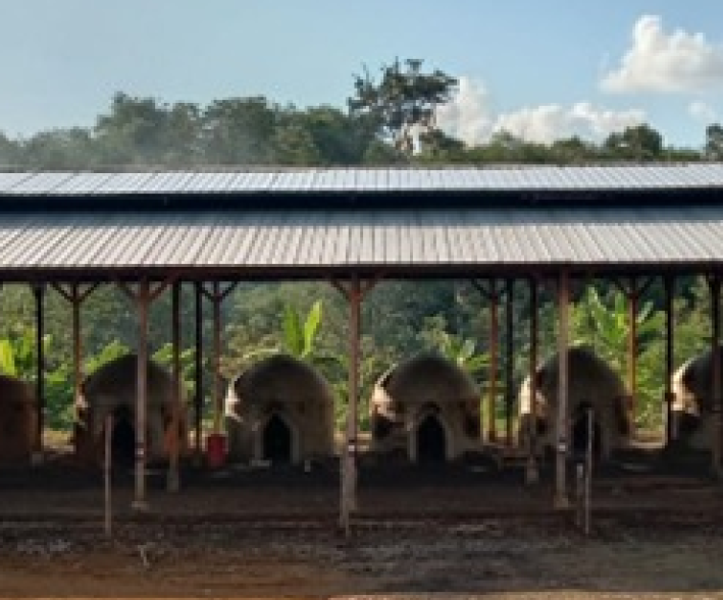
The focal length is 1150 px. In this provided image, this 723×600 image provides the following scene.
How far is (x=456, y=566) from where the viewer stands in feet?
54.5

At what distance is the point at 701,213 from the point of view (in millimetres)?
22158

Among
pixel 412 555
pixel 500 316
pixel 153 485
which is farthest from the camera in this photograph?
pixel 500 316

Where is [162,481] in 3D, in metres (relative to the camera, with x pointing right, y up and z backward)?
(-3.89, -3.55, -22.60)

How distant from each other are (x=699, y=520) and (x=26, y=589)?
10.6 metres

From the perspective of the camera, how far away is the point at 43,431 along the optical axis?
3012cm

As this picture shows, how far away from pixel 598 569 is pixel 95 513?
8.35 meters

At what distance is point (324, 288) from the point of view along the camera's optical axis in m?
51.6

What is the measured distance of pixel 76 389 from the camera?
1048 inches

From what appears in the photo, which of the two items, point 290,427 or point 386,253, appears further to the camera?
point 290,427

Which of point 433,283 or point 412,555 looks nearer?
point 412,555

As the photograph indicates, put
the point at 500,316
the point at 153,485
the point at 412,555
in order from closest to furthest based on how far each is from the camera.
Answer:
the point at 412,555
the point at 153,485
the point at 500,316

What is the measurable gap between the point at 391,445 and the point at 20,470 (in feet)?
25.5

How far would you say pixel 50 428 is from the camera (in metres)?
33.5

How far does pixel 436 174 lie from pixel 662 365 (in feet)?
45.7

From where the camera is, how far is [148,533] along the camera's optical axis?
18.6 meters

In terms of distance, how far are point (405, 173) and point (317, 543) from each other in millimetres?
10045

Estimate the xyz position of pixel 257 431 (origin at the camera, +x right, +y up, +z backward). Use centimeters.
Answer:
(-216, -274, -2401)

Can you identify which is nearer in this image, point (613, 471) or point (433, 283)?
point (613, 471)

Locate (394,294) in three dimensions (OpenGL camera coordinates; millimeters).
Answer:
(1458, 227, -51523)

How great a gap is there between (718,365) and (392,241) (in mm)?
7818

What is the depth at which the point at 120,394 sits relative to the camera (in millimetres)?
24029

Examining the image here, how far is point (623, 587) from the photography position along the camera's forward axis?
15.4 m
